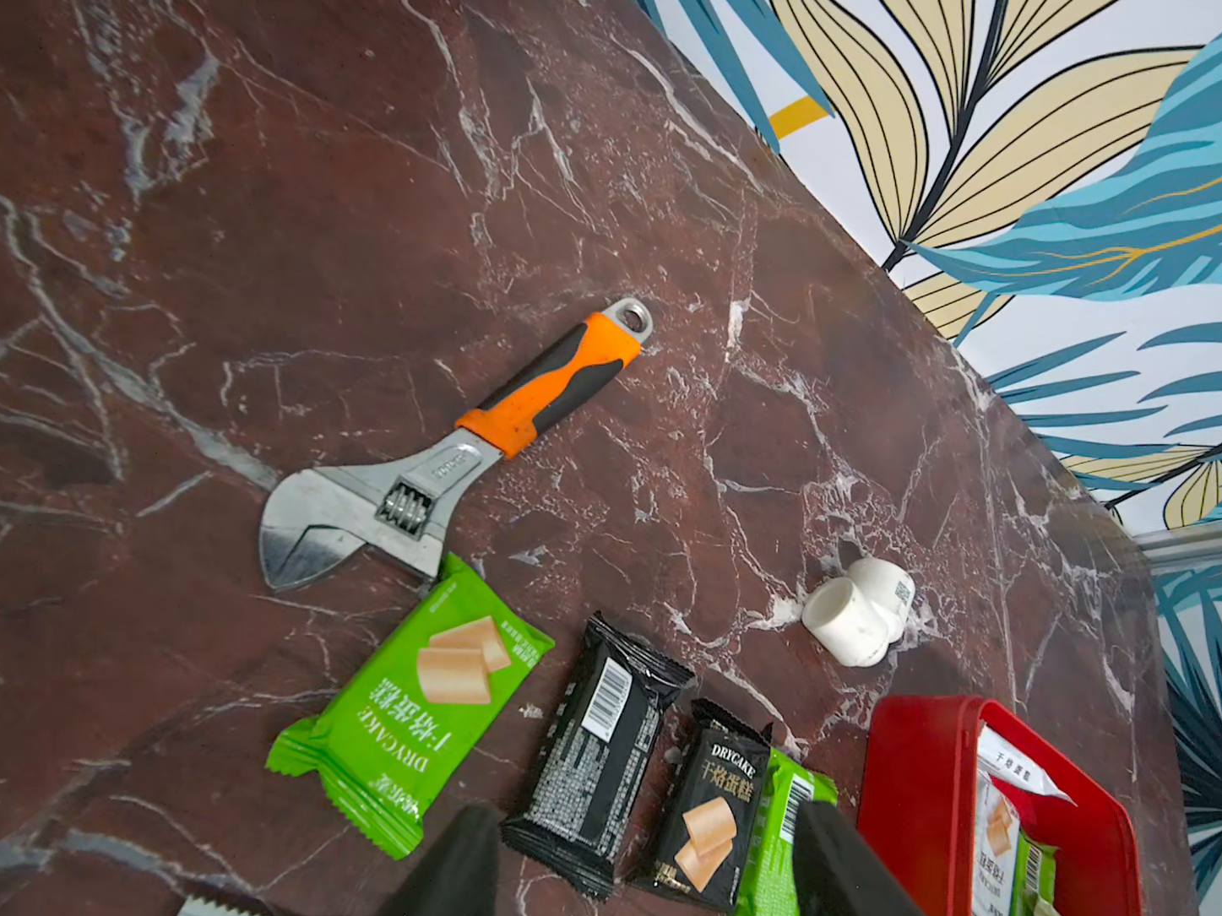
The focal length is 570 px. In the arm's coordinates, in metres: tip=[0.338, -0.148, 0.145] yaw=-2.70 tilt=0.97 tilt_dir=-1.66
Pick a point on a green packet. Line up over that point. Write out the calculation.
Green packet: at (407, 703)
Spot straight below the gripper: (428, 768)
Offset right in the picture ≈ -0.008 m
Offset up in the picture ≈ 0.018 m
Picture right, in the arm's axes = (cos(yaw), sin(yaw)) = (cos(-2.70), sin(-2.70)) = (-0.904, -0.427)
Picture up, in the arm's axes = (-sin(yaw), cos(yaw)) = (0.427, -0.904)
Move = offset right × picture right + offset up × picture up = -0.008 × (-0.904, -0.427) + 0.018 × (0.427, -0.904) = (0.015, -0.013) m
Target = tip + move = (0.338, -0.148) + (0.015, -0.013) = (0.353, -0.161) m
Distance to move = √(0.015² + (-0.013)²) = 0.01985 m
Lined up before the move (within 0.02 m)? 0.01985 < 0.02, so yes
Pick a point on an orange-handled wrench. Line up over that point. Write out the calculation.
Orange-handled wrench: at (448, 466)
Spot straight below the gripper: (428, 768)
Offset right in the picture ≈ -0.003 m
Offset up in the picture ≈ 0.099 m
Picture right, in the arm's axes = (cos(yaw), sin(yaw)) = (cos(-2.70), sin(-2.70)) = (-0.904, -0.427)
Picture up, in the arm's axes = (-sin(yaw), cos(yaw)) = (0.427, -0.904)
Move = offset right × picture right + offset up × picture up = -0.003 × (-0.904, -0.427) + 0.099 × (0.427, -0.904) = (0.045, -0.088) m
Target = tip + move = (0.338, -0.148) + (0.045, -0.088) = (0.383, -0.236) m
Distance to move = √(0.045² + (-0.088)²) = 0.099 m
Lined up before the move (within 0.02 m)? 0.099 ≥ 0.02, so no
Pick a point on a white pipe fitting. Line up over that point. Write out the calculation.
White pipe fitting: at (859, 610)
Spot straight below the gripper: (428, 768)
Offset right in the picture ≈ 0.205 m
Offset up in the picture ≈ 0.061 m
Picture right, in the arm's axes = (cos(yaw), sin(yaw)) = (cos(-2.70), sin(-2.70)) = (-0.904, -0.427)
Picture up, in the arm's axes = (-sin(yaw), cos(yaw)) = (0.427, -0.904)
Move = offset right × picture right + offset up × picture up = 0.205 × (-0.904, -0.427) + 0.061 × (0.427, -0.904) = (-0.159, -0.143) m
Target = tip + move = (0.338, -0.148) + (-0.159, -0.143) = (0.179, -0.291) m
Distance to move = √((-0.159)² + (-0.143)²) = 0.214 m
Lined up before the move (within 0.02 m)? 0.214 ≥ 0.02, so no
